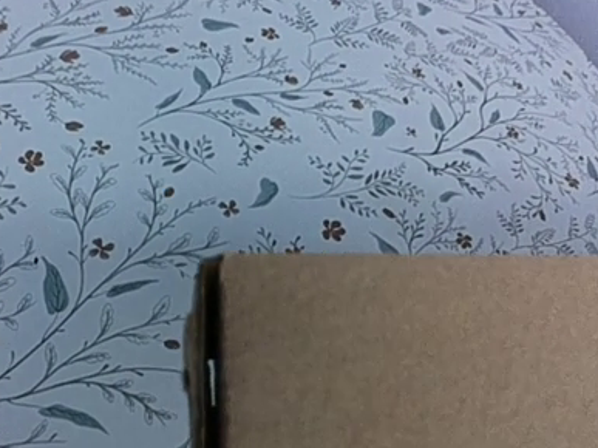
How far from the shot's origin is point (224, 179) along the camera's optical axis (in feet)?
1.102

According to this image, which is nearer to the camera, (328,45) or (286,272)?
(286,272)

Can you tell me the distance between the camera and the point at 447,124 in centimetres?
44.5

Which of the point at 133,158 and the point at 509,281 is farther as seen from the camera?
the point at 133,158

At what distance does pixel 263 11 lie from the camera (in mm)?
457

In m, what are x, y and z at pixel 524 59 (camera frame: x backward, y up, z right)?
(-0.573, 0.194, 0.273)

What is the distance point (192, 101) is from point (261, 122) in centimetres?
5.2

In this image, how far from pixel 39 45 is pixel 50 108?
7.3 centimetres

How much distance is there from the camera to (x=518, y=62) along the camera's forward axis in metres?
0.562

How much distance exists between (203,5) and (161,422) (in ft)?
1.161

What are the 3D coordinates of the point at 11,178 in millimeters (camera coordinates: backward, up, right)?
(-288, 29, -175)

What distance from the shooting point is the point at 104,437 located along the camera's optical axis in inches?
9.00

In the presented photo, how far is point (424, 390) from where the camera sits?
55mm

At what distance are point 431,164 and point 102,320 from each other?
0.895ft

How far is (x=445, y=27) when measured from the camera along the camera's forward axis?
1.796 ft

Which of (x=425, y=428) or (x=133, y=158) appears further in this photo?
(x=133, y=158)

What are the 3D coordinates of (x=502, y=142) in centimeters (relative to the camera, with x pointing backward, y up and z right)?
(-45.8, 7.4, 18.8)

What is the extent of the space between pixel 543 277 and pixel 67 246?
10.49 inches

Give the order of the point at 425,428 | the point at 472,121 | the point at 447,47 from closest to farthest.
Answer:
the point at 425,428
the point at 472,121
the point at 447,47

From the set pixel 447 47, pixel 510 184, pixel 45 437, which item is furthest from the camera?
pixel 447 47

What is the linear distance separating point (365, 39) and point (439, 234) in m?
0.214

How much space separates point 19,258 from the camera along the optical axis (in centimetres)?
26.3

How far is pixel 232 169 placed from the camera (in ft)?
1.124
